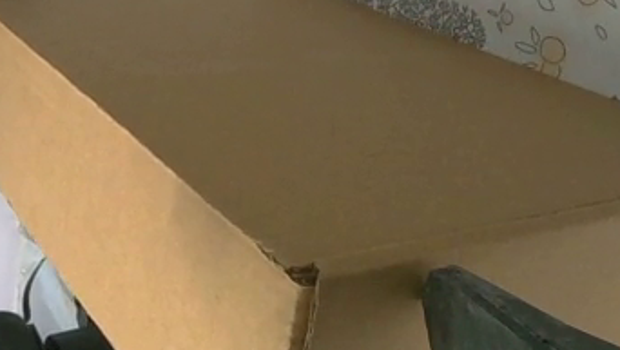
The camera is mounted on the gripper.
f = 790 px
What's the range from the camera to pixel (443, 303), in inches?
5.6
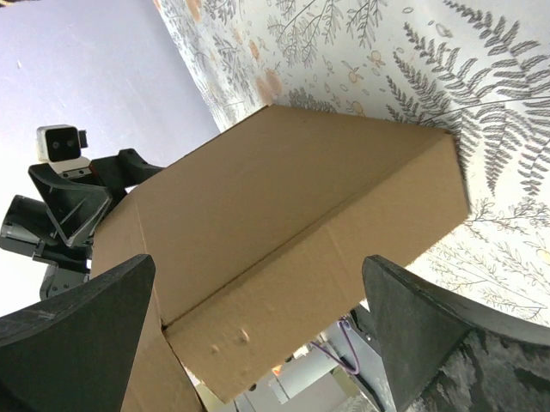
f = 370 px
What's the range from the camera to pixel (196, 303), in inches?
6.8
